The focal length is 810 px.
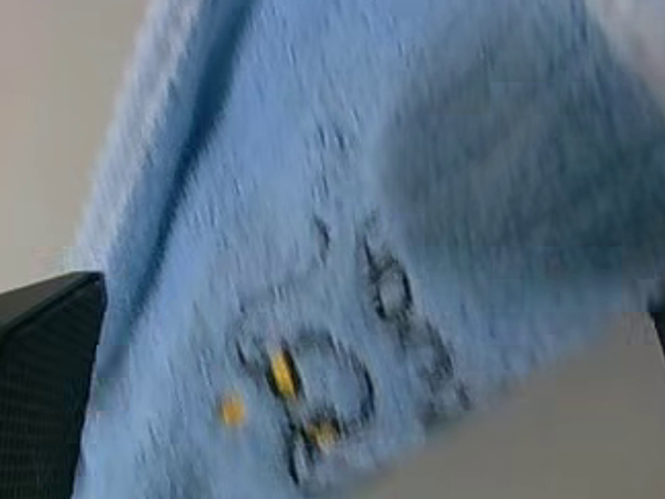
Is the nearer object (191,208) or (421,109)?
(421,109)

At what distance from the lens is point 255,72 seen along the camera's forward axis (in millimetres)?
142

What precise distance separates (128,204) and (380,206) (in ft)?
0.264

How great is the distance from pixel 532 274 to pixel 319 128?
47 millimetres

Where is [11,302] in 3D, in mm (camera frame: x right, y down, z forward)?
(-34, 6, 83)

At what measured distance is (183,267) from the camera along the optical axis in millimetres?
157

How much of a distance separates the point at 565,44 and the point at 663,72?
1.3 cm

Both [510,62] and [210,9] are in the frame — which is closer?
[510,62]

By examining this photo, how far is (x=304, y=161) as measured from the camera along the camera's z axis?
0.126 metres

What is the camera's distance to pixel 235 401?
148mm

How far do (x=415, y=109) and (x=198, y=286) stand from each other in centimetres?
6.4

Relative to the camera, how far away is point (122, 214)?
0.173m

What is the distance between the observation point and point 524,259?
0.089 m

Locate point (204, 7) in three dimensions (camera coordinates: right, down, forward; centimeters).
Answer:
(-2.4, -4.6, 15.1)

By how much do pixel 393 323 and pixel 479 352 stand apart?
0.021 metres

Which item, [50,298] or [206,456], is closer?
[50,298]

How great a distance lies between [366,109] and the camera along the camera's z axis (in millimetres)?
114

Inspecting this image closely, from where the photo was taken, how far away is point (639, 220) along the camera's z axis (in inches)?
3.19

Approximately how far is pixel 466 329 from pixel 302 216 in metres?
0.036

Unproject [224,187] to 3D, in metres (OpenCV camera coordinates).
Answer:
(-0.020, -0.011, 0.147)

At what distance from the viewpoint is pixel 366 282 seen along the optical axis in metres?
0.123
